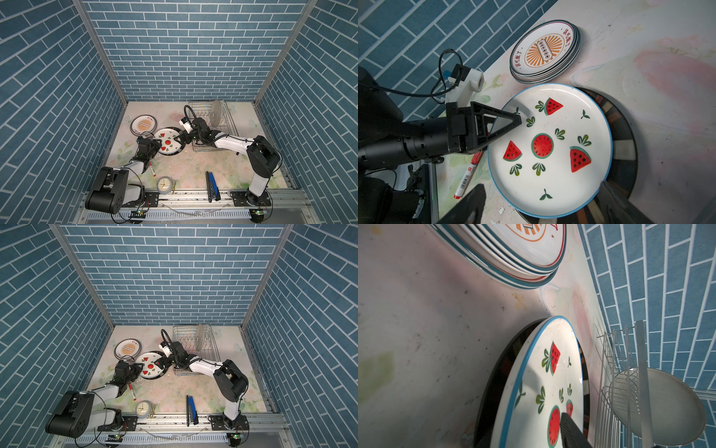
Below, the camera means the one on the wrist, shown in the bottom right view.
[request] gripper has to go right for the dark banded-rim plate located at (497,379)? (yes/no)
[reply] no
[request] Please tell me if, in the camera image, the end effector must shift up or down to be aimed at the dark banded-rim plate located at (497,379).
[reply] up
